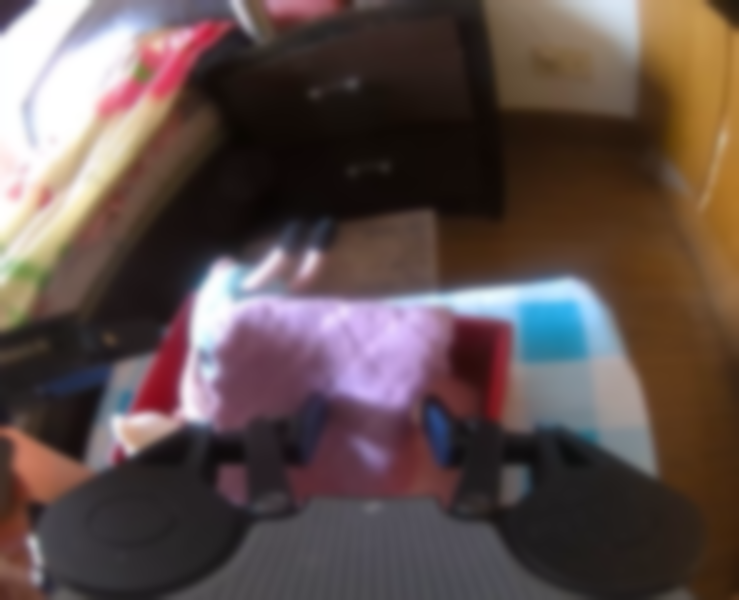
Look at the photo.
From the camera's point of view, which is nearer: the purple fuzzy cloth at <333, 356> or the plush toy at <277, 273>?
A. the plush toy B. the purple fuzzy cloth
B
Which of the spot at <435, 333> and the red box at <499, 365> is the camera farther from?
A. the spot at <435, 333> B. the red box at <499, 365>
B
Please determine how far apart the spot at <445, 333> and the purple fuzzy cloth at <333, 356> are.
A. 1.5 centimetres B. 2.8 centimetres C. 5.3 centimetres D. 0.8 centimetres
C
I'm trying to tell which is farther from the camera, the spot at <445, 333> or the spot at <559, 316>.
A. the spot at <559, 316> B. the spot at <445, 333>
A
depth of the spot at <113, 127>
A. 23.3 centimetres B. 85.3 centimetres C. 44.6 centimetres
C
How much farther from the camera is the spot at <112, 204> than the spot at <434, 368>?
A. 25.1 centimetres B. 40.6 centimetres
A
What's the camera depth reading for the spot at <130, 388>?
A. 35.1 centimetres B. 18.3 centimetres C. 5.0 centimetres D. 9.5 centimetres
A
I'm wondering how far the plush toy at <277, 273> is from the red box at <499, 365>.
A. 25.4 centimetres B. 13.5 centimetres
B
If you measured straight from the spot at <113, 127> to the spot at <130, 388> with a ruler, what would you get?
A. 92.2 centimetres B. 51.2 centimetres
B
